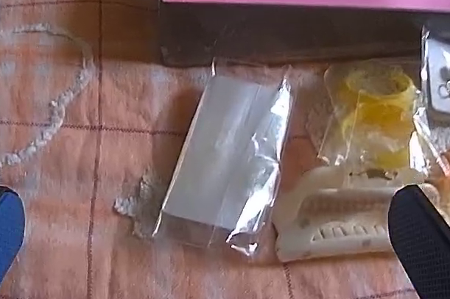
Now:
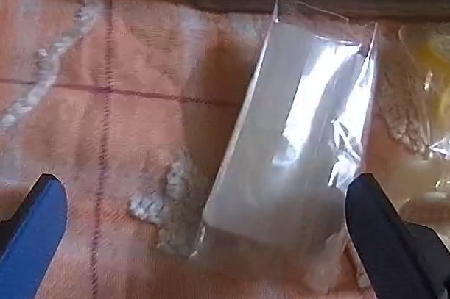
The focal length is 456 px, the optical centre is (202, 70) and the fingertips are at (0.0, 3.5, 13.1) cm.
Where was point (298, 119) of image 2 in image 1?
[226, 142]
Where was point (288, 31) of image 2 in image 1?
[222, 81]
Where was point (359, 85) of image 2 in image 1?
[276, 115]
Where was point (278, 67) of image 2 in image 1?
[212, 108]
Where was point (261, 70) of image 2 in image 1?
[200, 111]
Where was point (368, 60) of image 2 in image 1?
[283, 97]
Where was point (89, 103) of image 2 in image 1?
[86, 137]
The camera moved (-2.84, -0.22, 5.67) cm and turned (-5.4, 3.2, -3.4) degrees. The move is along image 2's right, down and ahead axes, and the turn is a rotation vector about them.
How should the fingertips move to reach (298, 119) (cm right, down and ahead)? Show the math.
Same point in image 1: (226, 142)
Lens distortion: small
Without the rotation = (226, 142) rotated by (5.4, -3.2, 3.4) degrees = (197, 99)
Shift in x = 197 - 298 = -101 px
Pixels from centre = 197 - 202 = -5 px
Depth = (focal length * move right - pixels from centre * move ahead) / shift = (456 * (-2.84) - (-5) * 5.67) / (-101) = (-1295.04 - (-28.35)) / (-101) = -1266.69 / (-101) = 12.5 cm
Right of the camera = (x - centre x) * depth / focal length = (298 - 202) * 12.5 / 456 = 2.6 cm
Down from the camera = (y - centre y) * depth / focal length = (119 - 70) * 12.5 / 456 = 1.3 cm
From the fingertips = (right, down, depth) - fingertips = (2.6, 1.3, 12.5) - (0.0, 3.5, 13.1) = (2.6, -2.2, -0.6) cm
Between the fingers? no
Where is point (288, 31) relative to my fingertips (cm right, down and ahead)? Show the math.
Same point in image 1: (222, 81)
Lens distortion: small
Without the rotation = (222, 81) rotated by (5.4, -3.2, 3.4) degrees = (197, 38)
Shift in x = 197 - 288 = -91 px
Pixels from centre = 197 - 202 = -5 px
Depth = (focal length * move right - pixels from centre * move ahead) / shift = (456 * (-2.84) - (-5) * 5.67) / (-91) = (-1295.04 - (-28.35)) / (-91) = -1266.69 / (-91) = 13.9 cm
Right of the camera = (x - centre x) * depth / focal length = (288 - 202) * 13.9 / 456 = 2.6 cm
Down from the camera = (y - centre y) * depth / focal length = (31 - 70) * 13.9 / 456 = -1.2 cm
From the fingertips = (right, down, depth) - fingertips = (2.6, -1.2, 13.9) - (0.0, 3.5, 13.1) = (2.6, -4.7, 0.8) cm
Between the fingers? no
